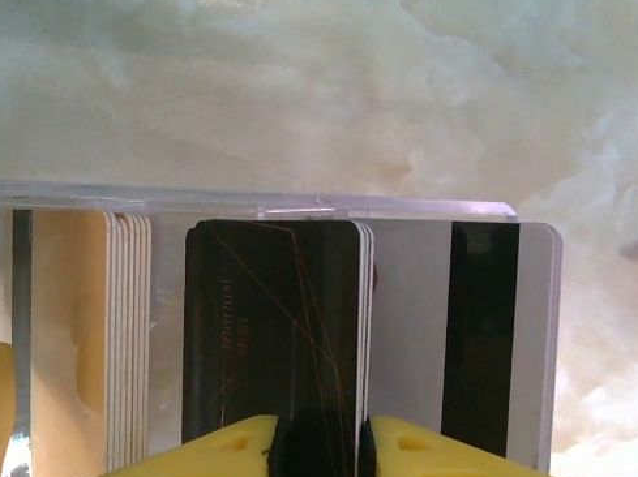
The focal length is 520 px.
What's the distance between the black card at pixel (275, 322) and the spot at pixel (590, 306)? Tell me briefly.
5.5 inches

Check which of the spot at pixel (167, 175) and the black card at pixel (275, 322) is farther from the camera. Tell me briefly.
the spot at pixel (167, 175)

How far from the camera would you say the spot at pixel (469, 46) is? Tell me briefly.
Estimated at 6.6 inches.

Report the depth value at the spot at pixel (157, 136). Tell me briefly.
The depth is 5.4 inches.

